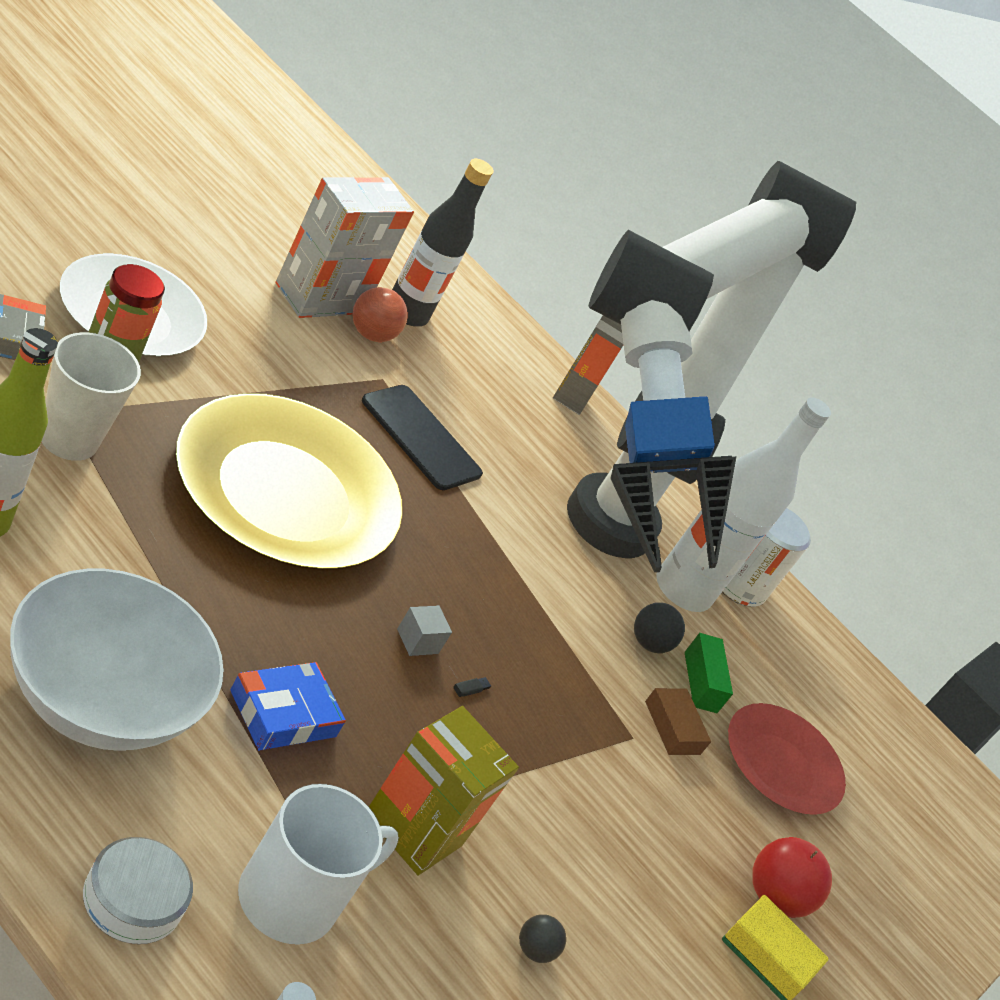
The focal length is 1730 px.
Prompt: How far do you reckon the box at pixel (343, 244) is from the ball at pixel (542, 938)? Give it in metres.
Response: 0.87m

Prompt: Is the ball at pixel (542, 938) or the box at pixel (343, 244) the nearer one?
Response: the ball

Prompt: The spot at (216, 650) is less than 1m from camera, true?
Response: no

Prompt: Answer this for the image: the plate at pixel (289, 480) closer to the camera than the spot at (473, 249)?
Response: yes

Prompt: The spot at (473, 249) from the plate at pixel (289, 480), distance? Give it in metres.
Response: 2.12m

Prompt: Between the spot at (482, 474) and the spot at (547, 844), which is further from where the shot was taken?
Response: the spot at (482, 474)

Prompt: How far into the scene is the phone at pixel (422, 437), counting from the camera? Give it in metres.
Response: 2.01m

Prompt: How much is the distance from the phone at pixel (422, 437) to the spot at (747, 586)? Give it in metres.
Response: 0.42m

